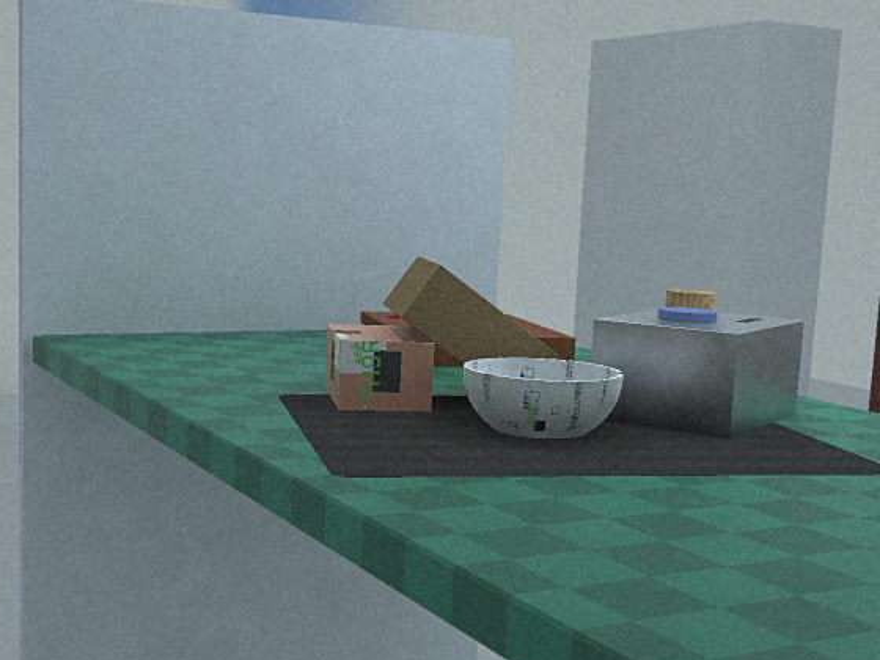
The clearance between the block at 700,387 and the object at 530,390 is 0.016 m.
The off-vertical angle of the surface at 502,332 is 0 deg.
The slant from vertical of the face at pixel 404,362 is 0 deg.
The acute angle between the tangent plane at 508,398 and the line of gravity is 14 deg.
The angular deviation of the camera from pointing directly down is 83 deg.
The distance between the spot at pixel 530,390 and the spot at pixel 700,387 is 0.143 m.
